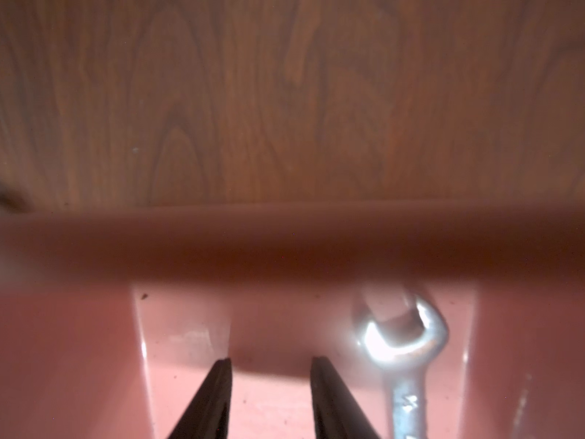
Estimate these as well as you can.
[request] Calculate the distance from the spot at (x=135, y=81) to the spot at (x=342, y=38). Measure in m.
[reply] 0.073 m
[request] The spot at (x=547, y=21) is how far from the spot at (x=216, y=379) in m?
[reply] 0.142 m
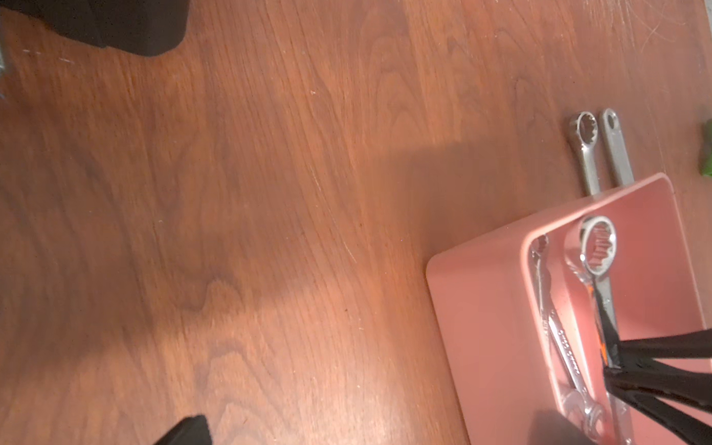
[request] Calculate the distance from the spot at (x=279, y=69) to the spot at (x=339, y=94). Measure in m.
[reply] 0.036 m
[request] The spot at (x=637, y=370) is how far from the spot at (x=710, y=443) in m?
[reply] 0.042 m
